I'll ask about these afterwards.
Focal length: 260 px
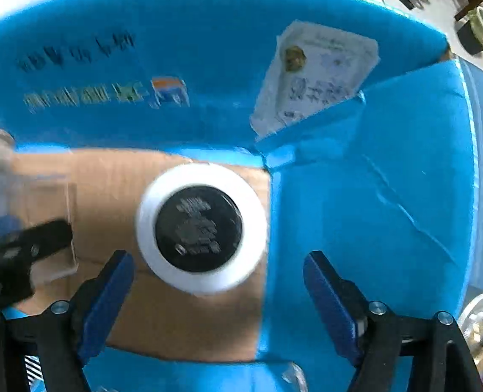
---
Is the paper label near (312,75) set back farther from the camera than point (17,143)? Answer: No.
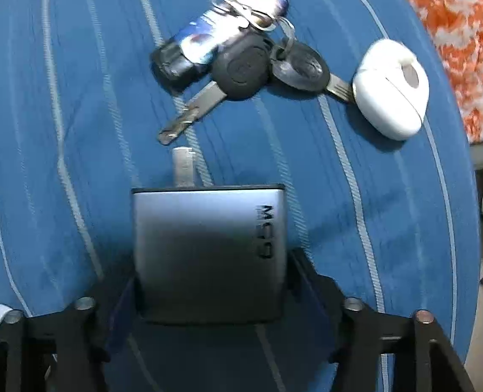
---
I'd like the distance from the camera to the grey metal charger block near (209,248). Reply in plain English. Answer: The grey metal charger block near (209,248) lies at roughly 95 mm from the camera.
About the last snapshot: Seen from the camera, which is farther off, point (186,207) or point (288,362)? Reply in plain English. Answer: Of point (186,207) and point (288,362), the camera is farther from point (288,362).
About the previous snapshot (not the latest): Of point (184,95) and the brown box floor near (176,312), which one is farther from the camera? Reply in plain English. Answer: When the brown box floor near (176,312) and point (184,95) are compared by camera distance, the farther is the brown box floor near (176,312).
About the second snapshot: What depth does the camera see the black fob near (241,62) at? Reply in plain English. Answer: The black fob near (241,62) appears at a camera distance of 113 mm.
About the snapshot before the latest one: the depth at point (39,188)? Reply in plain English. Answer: Point (39,188) appears at a camera distance of 141 mm.
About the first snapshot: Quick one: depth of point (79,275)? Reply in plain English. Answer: The distance between the camera and point (79,275) comes out to 145 mm.
